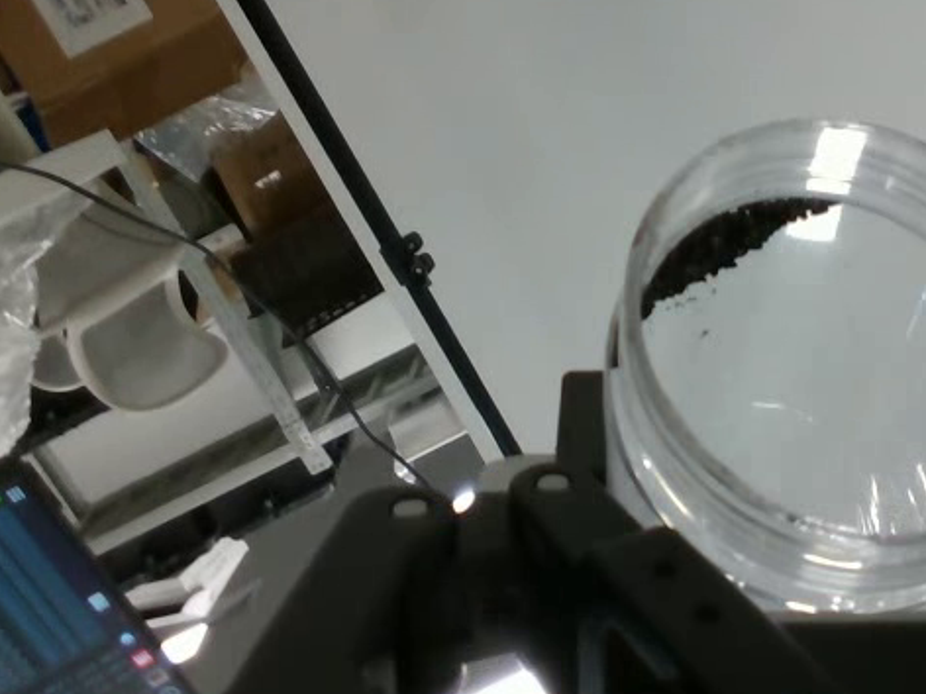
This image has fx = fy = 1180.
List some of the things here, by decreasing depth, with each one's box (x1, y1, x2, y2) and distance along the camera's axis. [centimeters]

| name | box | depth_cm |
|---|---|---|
| white plastic container | [35, 206, 228, 412] | 235.0 |
| brown cardboard box | [212, 116, 328, 237] | 182.6 |
| clear plastic bag | [135, 74, 277, 182] | 139.5 |

